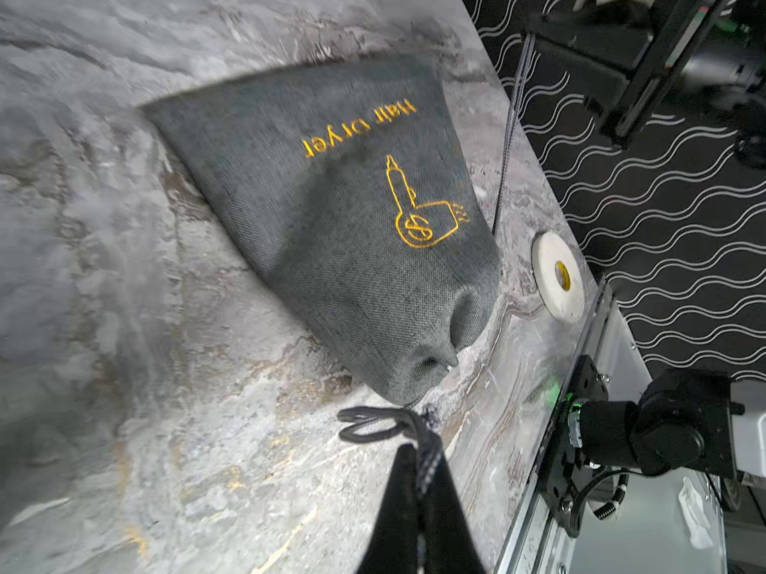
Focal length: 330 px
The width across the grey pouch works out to 17.5 centimeters.
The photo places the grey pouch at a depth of 21.7 centimeters.
